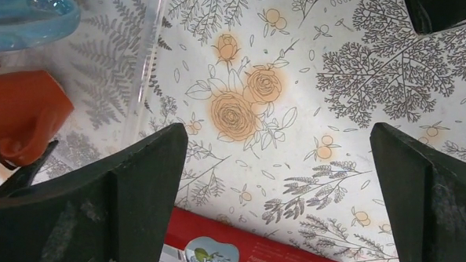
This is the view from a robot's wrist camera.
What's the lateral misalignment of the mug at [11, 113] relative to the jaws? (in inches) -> 6.8 to the left
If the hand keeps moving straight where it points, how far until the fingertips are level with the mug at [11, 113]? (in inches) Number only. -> 1.8
